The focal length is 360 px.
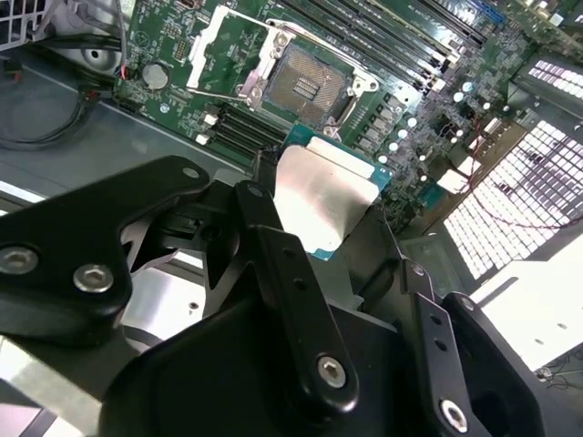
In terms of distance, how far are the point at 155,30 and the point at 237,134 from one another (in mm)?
101

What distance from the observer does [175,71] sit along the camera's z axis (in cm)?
29.4

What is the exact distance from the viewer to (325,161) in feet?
0.458

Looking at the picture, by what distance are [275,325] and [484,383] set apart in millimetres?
62

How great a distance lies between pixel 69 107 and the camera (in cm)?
27.8

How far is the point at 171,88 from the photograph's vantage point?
0.303 m

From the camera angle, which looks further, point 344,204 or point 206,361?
point 344,204

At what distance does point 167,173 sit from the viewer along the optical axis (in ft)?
0.327

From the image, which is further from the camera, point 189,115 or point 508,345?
point 189,115

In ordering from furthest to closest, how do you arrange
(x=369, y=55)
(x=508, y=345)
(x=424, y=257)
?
1. (x=424, y=257)
2. (x=369, y=55)
3. (x=508, y=345)

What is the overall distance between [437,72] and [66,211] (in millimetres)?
289

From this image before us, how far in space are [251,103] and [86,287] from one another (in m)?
0.264

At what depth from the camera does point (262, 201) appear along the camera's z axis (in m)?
0.109

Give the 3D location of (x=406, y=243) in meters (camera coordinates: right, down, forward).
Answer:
(0.105, 0.024, 0.325)

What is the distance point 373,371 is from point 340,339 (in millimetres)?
14

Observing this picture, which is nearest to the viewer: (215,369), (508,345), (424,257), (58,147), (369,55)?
(215,369)

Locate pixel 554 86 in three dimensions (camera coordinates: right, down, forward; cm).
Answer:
(18.9, -9.4, 25.5)

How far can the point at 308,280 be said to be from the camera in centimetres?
8.2

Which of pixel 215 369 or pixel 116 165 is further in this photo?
pixel 116 165

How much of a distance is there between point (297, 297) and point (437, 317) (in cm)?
4.2

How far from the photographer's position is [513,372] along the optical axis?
0.288 ft

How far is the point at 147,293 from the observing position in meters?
0.416

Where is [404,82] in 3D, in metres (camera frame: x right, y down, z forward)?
(0.093, -0.110, 0.293)
